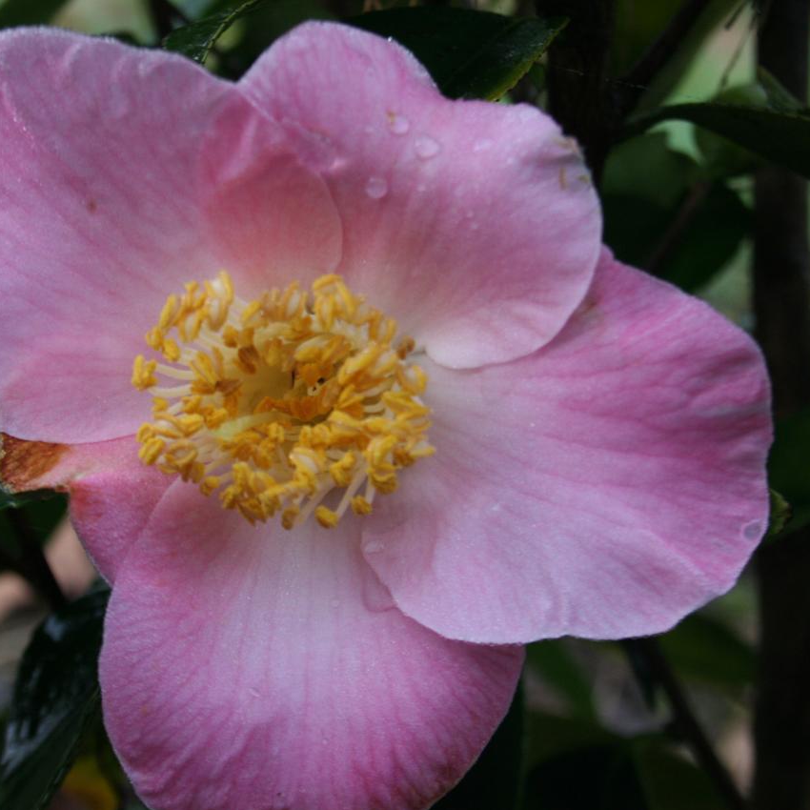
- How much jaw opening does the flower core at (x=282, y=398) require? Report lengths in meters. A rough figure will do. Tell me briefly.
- Roughly 0.03 metres.
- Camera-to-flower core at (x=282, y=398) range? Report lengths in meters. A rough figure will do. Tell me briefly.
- 0.18 metres from the camera.
